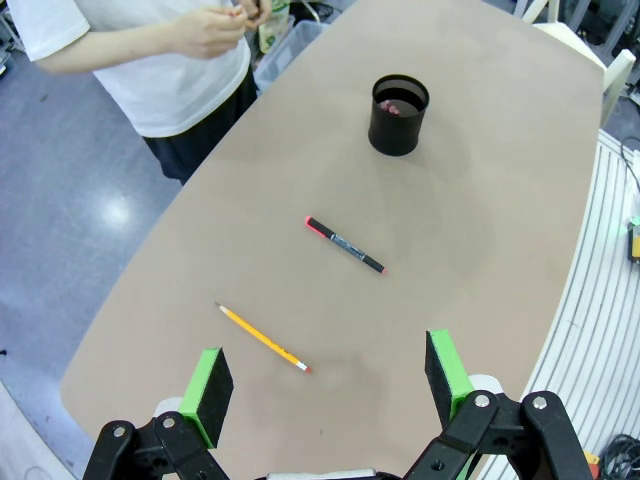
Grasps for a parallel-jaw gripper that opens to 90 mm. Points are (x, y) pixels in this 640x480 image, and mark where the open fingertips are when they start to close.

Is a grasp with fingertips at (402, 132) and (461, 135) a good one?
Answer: No

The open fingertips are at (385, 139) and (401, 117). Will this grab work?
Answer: Yes

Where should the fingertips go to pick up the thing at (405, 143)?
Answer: [[367, 118], [427, 121]]

